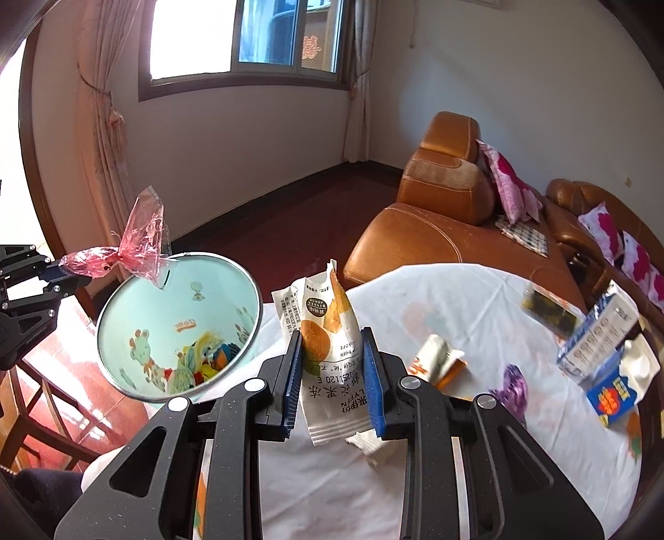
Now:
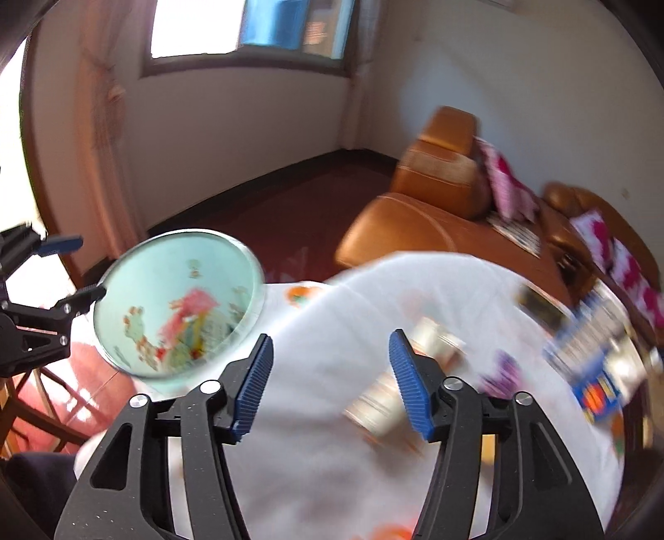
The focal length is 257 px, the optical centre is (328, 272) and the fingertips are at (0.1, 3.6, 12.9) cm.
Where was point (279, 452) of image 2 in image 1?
[281, 477]
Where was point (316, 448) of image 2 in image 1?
[319, 473]
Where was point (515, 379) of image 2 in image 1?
[517, 387]
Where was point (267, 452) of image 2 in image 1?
[268, 479]
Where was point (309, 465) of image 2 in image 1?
[313, 489]
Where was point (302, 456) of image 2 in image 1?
[306, 481]
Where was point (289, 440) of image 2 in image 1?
[292, 467]
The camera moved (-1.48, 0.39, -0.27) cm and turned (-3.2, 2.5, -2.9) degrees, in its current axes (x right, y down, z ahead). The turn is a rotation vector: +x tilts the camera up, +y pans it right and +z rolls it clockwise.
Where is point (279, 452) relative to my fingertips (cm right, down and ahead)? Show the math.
Same point in image 1: (281, 477)
Lens distortion: too large to triangulate
Depth: about 14.2 cm
Right of the camera: about -3.4 cm
Down from the camera: about 12.3 cm
From the fingertips = (right, down, depth) - fingertips = (-3.4, 12.3, 14.2) - (0.1, 3.6, 12.9) = (-3.5, 8.7, 1.3) cm
Between the fingers? no
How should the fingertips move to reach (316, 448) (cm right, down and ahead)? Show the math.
Same point in image 1: (319, 473)
Lens distortion: too large to triangulate
Depth: about 15.2 cm
Right of the camera: about -0.9 cm
Down from the camera: about 12.6 cm
From the fingertips = (right, down, depth) - fingertips = (-0.9, 12.6, 15.2) - (0.1, 3.6, 12.9) = (-1.0, 9.0, 2.3) cm
Between the fingers? no
